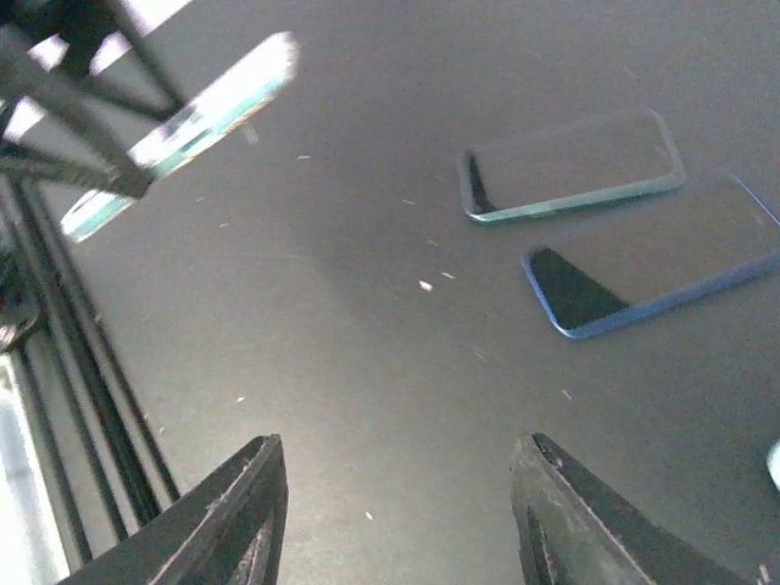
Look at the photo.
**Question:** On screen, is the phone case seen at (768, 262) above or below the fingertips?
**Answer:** In the picture, the phone case seen at (768, 262) is above the fingertips.

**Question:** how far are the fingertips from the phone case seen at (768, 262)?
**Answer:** It's 30.1 centimetres.

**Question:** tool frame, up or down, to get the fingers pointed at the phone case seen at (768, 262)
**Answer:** Go down.

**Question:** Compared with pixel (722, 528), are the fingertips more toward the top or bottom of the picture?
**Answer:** The fingertips are nearer the top of the picture than pixel (722, 528).

